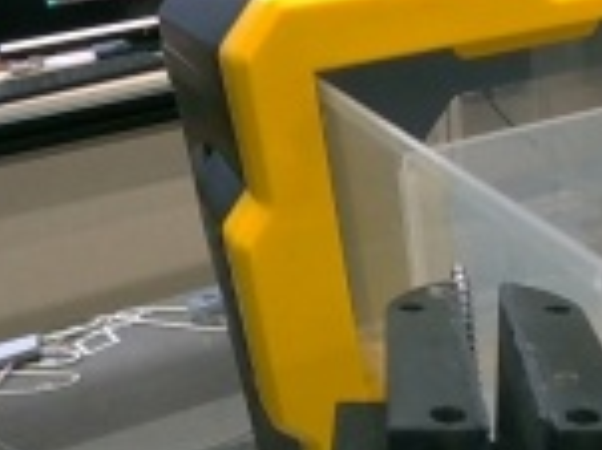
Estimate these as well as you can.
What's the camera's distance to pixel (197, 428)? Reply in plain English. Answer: It's 5.3 ft away.
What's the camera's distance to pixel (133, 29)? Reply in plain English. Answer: It's 5.5 ft away.
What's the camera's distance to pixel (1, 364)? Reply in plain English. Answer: It's 6.3 ft away.
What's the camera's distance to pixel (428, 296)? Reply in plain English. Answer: It's 0.4 ft away.
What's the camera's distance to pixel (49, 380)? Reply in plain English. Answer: It's 6.1 ft away.
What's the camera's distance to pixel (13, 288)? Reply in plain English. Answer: It's 4.6 ft away.
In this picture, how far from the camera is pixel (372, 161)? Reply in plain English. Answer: 0.6 ft or so.
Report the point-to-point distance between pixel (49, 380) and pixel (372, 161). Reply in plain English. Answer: 5.9 ft or so.
